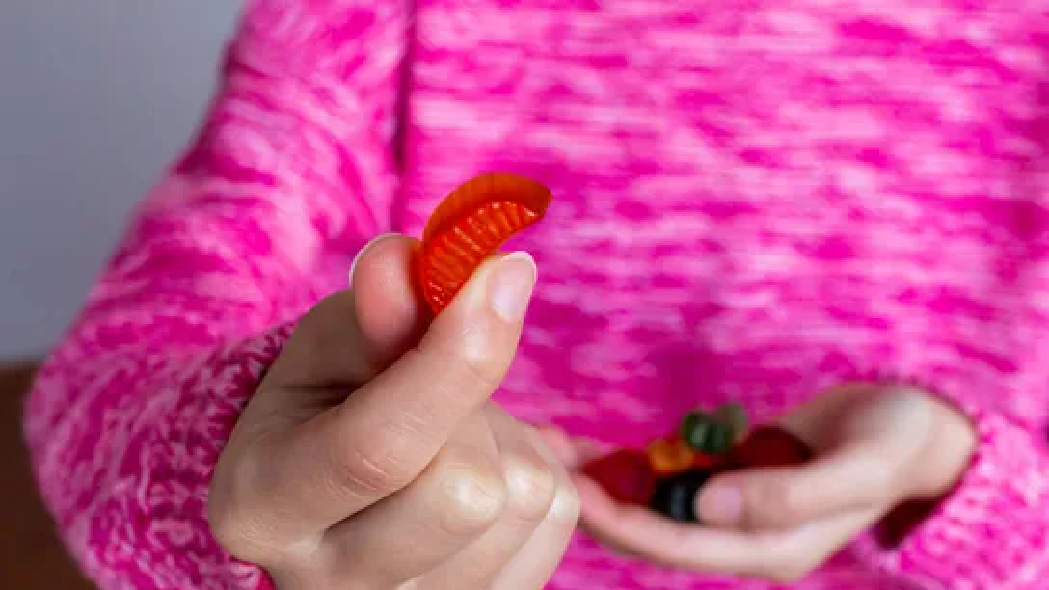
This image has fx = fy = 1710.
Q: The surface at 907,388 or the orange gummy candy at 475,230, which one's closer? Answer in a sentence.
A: Of the orange gummy candy at 475,230 and the surface at 907,388, the one in front from the camera's view is the orange gummy candy at 475,230.
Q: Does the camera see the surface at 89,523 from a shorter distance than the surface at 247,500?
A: no
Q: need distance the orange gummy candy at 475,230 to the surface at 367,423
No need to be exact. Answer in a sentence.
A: The 3D distance between the orange gummy candy at 475,230 and the surface at 367,423 comes to 5 cm.
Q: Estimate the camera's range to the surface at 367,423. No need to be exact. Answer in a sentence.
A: From the lens, the surface at 367,423 is about 36 cm away.
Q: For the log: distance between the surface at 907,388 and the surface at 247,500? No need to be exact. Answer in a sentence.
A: The straight-line distance between the surface at 907,388 and the surface at 247,500 is 23 cm.
